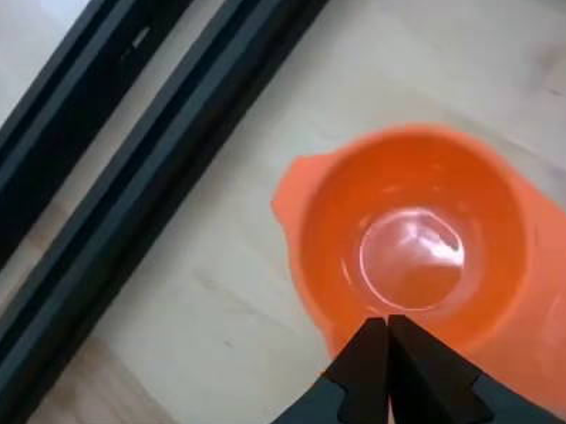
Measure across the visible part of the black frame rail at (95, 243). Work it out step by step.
True span ≈ 2.7 cm
Endpoints: (68, 223), (133, 270)
Span in pixels = √((133 - 68)² + (270 - 223)²) = 80 px
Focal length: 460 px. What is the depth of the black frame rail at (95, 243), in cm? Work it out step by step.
Distance = focal length · true span / span in pixels = 460 · 2.7 / 80 = 15.5 cm
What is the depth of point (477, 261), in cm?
13.1
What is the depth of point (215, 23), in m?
0.161
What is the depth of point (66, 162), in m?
0.184
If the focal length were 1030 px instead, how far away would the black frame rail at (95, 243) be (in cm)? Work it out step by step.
Distance = focal length · true span / span in pixels = 1030 · 2.7 / 80 = 34.8 cm
